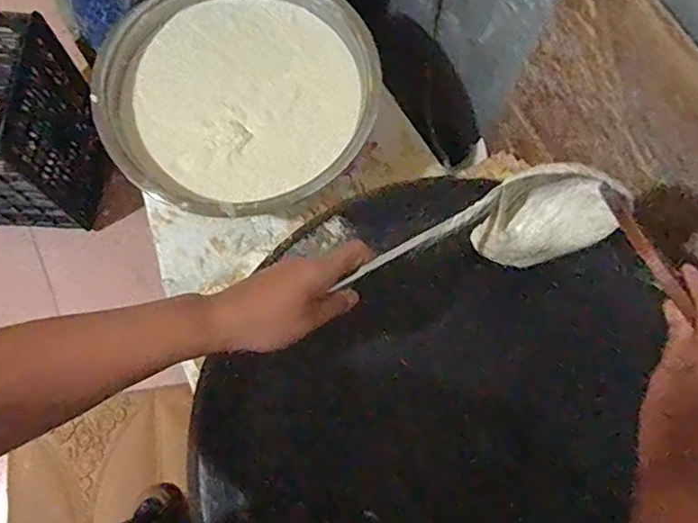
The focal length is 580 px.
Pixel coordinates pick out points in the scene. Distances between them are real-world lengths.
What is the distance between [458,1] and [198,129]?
1.569 ft

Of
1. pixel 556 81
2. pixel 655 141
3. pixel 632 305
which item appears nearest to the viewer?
pixel 632 305

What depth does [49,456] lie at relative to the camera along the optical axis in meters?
1.271

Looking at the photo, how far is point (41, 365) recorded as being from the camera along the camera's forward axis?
1.236 feet

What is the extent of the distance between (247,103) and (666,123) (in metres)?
0.553

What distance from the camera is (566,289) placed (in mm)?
588

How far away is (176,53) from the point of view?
88.7 centimetres

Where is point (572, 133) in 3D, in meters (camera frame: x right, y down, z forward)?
(0.307, -0.179, 0.822)

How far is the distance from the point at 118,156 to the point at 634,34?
67.3 centimetres

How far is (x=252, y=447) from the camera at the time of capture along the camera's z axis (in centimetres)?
58.4

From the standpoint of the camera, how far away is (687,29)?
1.884ft

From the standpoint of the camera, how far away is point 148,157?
821 millimetres

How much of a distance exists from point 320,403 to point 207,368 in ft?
0.400

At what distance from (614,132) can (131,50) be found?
0.703 meters

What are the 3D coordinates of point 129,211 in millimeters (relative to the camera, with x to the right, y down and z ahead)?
(-592, -133, 1515)

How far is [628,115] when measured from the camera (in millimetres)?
702

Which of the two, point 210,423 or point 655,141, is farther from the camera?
point 655,141

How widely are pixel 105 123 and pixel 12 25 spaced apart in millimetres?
538

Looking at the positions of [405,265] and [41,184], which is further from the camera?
[41,184]

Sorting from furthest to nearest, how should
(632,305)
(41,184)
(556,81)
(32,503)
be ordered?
(41,184), (32,503), (556,81), (632,305)

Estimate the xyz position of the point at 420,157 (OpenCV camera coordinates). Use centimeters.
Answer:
(11.2, -17.0, 94.3)

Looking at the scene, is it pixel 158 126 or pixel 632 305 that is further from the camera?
pixel 158 126

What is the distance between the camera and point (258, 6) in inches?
35.39
